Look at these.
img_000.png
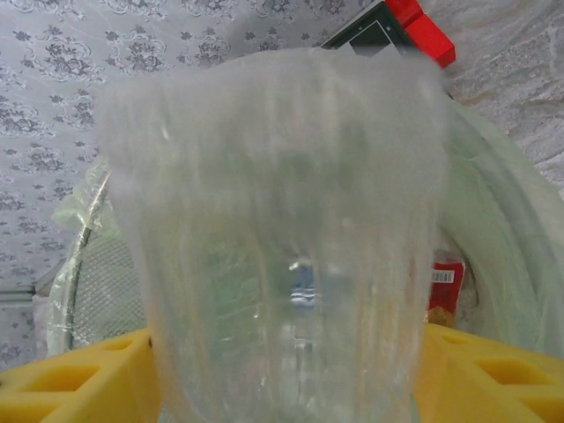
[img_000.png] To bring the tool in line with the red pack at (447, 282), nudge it right.
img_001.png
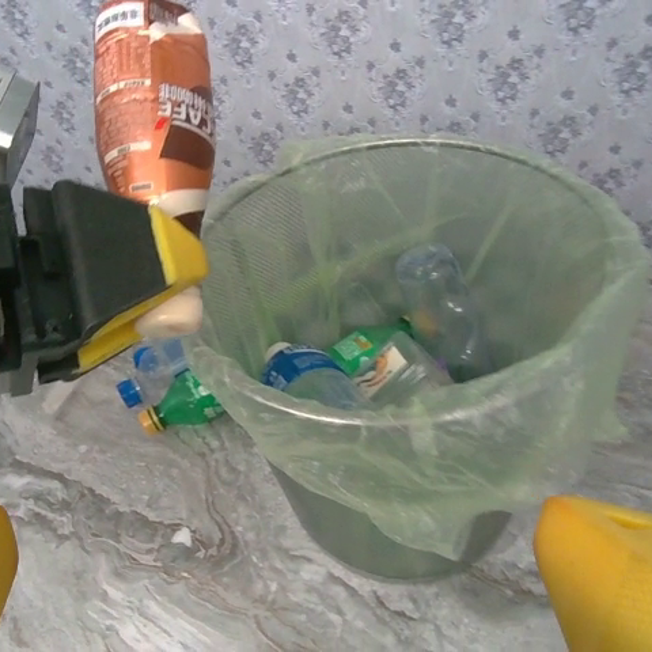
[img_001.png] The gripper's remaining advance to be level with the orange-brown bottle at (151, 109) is 200 mm.
